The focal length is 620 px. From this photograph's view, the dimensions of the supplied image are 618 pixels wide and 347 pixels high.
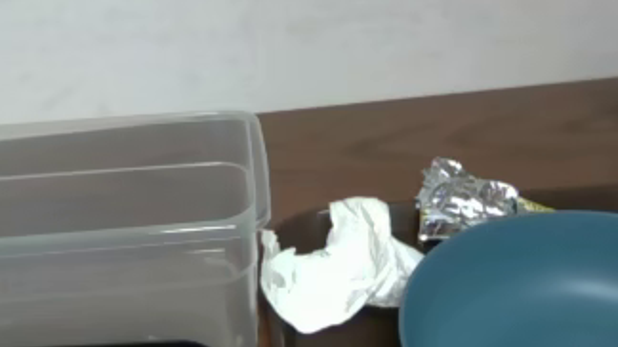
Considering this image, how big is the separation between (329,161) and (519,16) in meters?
0.26

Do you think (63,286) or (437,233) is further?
(437,233)

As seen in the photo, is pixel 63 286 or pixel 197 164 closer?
pixel 63 286

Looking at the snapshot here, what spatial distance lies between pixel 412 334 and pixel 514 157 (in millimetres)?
289

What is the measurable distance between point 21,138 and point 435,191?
269mm

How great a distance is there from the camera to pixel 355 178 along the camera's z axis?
19.60 inches

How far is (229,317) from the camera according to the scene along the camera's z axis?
294 mm

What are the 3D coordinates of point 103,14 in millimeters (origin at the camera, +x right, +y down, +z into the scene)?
(-185, -143, 553)

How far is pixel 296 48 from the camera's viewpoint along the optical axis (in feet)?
1.98

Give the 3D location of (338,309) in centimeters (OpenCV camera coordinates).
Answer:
(1.5, 7.3, 33.1)

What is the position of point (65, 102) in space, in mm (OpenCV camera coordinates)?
(-233, -68, 580)

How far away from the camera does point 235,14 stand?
577 mm

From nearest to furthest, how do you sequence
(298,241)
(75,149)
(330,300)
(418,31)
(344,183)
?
1. (330,300)
2. (75,149)
3. (298,241)
4. (344,183)
5. (418,31)

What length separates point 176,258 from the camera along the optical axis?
0.27 metres

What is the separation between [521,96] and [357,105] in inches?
6.48

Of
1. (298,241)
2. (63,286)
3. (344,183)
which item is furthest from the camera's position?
(344,183)

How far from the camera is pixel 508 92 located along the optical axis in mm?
654

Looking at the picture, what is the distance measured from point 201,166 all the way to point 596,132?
37.0 cm

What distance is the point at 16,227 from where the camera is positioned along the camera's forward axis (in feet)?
1.26

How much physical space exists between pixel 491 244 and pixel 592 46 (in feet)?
1.35

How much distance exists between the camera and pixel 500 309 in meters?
0.34

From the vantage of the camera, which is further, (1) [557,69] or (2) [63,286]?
(1) [557,69]

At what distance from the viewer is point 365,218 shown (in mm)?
386
